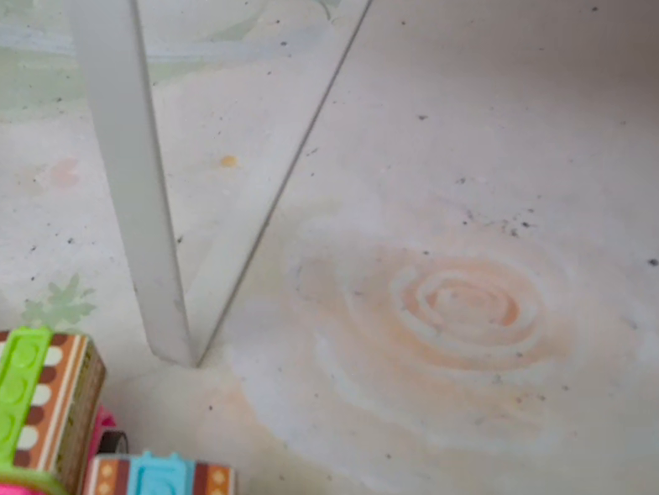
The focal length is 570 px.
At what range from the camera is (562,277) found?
0.172 meters

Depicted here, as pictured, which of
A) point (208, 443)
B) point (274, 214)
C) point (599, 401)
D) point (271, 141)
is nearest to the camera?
point (208, 443)

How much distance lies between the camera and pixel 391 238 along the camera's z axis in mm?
177

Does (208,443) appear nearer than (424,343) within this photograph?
Yes

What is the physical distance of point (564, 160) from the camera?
0.207 metres

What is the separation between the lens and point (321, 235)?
17.6cm

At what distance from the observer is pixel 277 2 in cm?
27.9

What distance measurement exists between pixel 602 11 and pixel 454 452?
20.4cm

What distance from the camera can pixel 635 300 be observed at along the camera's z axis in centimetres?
17.0

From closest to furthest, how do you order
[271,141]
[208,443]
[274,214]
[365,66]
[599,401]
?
1. [208,443]
2. [599,401]
3. [274,214]
4. [271,141]
5. [365,66]

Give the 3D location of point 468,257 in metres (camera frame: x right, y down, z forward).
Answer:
(0.035, 0.003, 0.175)

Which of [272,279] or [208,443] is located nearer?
[208,443]

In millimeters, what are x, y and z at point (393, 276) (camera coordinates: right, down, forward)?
(15, 8, 168)

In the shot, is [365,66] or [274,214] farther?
[365,66]

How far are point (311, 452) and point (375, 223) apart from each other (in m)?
0.073

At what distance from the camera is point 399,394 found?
0.142 meters

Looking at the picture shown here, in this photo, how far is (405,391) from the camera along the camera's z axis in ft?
0.470

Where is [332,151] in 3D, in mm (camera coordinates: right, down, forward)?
(-2, -30, 204)

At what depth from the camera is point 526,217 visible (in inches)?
7.39

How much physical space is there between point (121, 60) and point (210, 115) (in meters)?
0.134

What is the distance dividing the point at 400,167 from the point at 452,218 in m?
0.026

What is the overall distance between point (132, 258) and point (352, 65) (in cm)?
15.3

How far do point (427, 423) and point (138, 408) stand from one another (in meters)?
0.067
